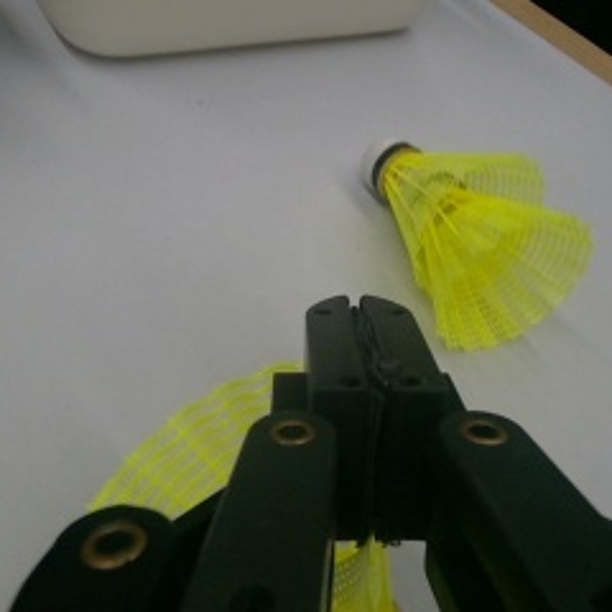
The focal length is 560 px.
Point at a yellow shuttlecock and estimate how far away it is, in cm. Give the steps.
Pixel: (498, 248)
Endpoints: (452, 154), (533, 322)
Apparent size = √((533 - 452)² + (322 - 154)²) = 187 px
Actual size ≈ 7.9 cm
Depth = focal length × actual size / apparent size = 560 × 7.9 / 187 = 23.7 cm
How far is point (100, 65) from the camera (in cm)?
29.0
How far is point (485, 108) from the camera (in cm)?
34.2
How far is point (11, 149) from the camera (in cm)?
24.0
